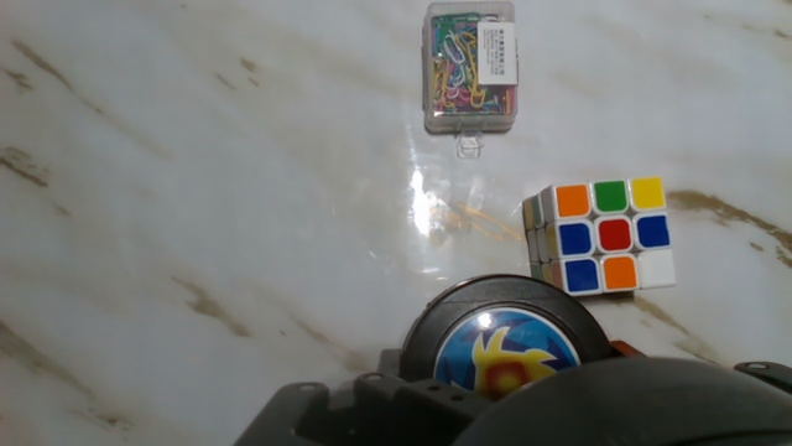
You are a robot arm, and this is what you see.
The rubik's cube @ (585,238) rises 5.6 cm from the table.
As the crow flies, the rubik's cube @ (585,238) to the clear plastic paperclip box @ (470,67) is 11.5 cm.
